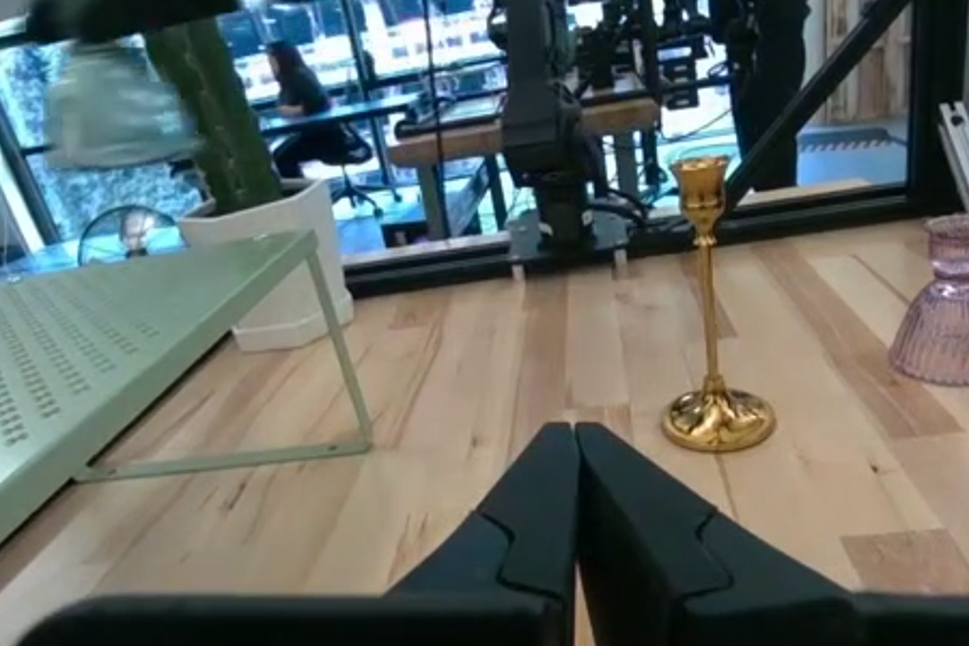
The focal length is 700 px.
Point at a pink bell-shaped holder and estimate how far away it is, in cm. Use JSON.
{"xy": [950, 349], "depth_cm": 42.7}
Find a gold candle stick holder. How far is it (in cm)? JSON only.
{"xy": [720, 418], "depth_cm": 42.1}
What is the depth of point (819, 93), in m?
0.66
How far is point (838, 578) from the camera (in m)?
0.31
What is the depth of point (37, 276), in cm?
45.6
